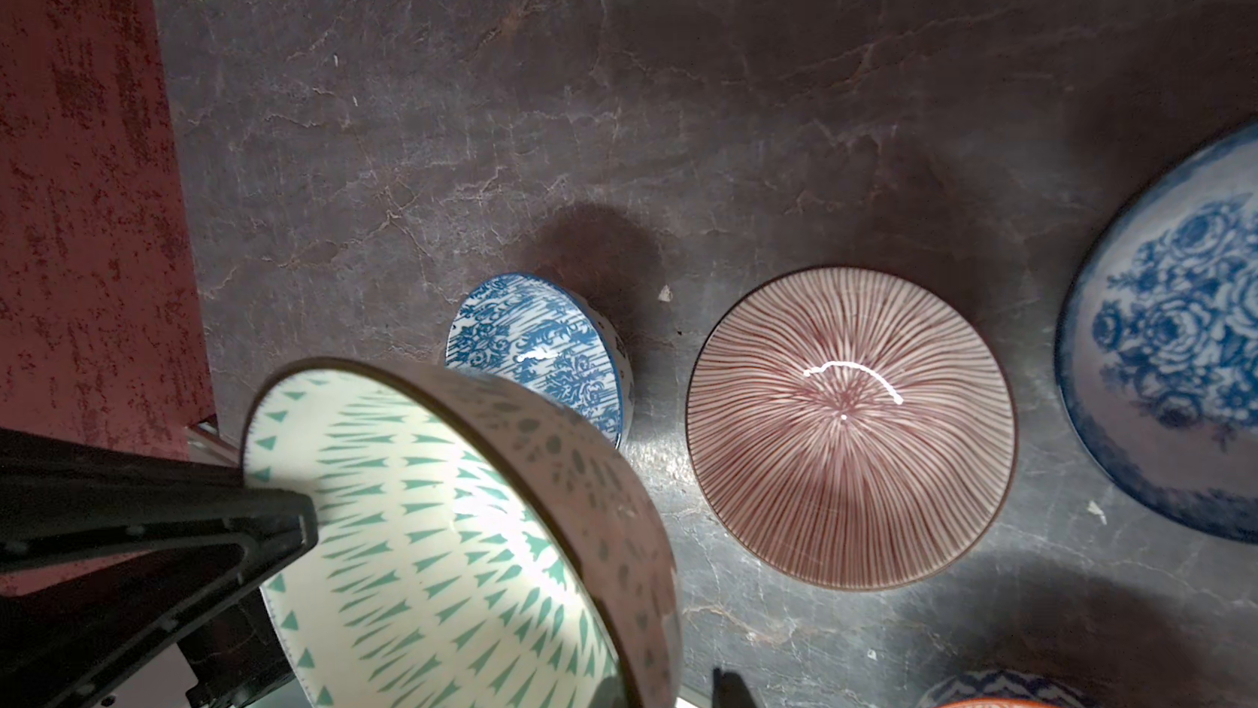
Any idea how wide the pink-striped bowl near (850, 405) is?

roughly 4.5 in

